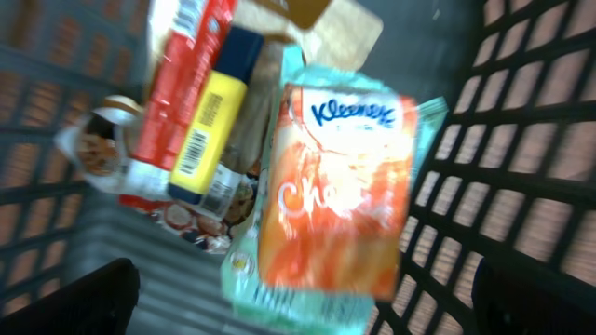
| point (239, 88) depth value (cm) | 19.1 |
| depth of point (389, 256) (cm) | 11.0 |
| point (384, 221) depth (from camera) (cm) | 10.9 |
| range to point (338, 198) (cm) | 10.8 |
| measured depth of point (568, 194) (cm) | 12.4 |
